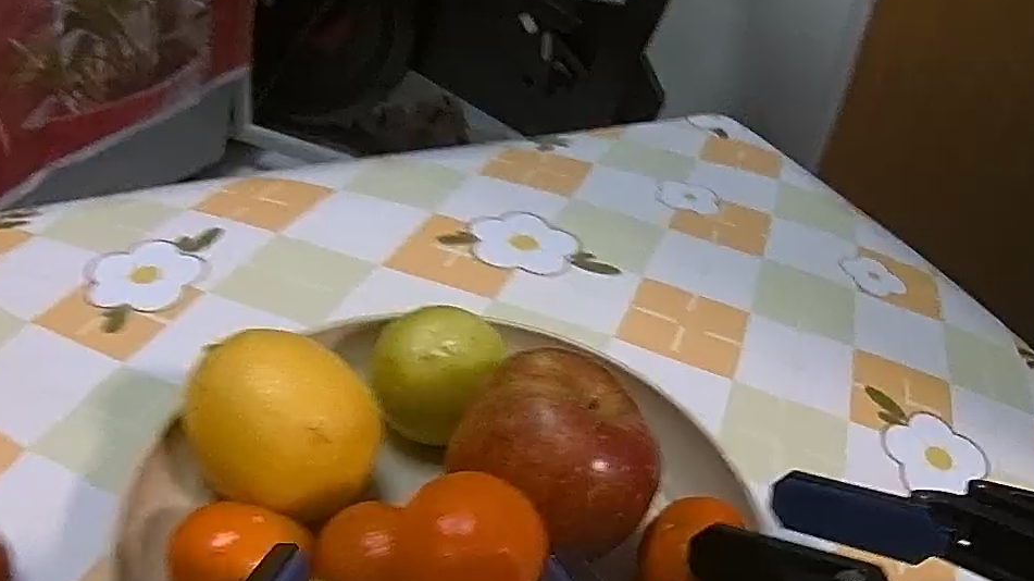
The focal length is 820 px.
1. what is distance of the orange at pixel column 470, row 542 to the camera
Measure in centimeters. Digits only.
18.1
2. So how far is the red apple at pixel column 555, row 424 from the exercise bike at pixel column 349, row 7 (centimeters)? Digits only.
116.8
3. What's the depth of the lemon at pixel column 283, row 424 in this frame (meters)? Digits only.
0.222
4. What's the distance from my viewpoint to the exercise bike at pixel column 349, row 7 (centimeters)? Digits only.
120.4
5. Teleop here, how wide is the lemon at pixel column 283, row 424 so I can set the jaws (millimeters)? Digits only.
58
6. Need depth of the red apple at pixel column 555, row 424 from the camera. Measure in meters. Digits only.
0.214
